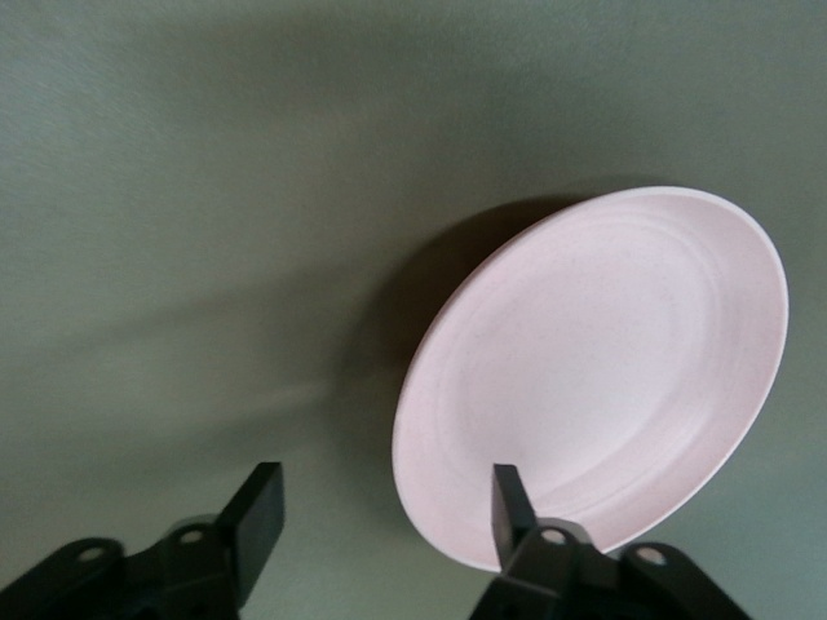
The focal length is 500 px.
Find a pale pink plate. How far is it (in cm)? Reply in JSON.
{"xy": [604, 358], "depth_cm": 24.4}
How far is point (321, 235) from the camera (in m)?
0.18
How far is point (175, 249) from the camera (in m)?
0.17
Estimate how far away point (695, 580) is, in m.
0.10
